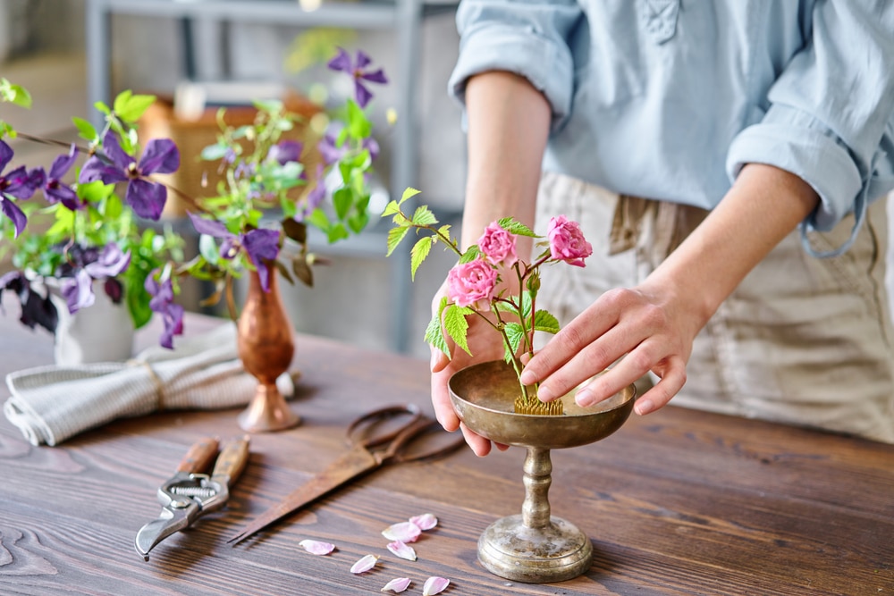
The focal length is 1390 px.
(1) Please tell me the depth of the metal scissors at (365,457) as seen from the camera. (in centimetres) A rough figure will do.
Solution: 118cm
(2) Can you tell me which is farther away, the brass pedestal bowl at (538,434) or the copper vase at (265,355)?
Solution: the copper vase
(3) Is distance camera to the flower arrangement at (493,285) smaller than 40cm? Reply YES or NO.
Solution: NO
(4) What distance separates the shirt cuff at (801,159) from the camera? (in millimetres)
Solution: 1150mm
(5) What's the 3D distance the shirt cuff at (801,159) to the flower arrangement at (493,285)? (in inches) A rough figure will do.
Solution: 13in
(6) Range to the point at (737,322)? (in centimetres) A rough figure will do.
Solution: 140cm
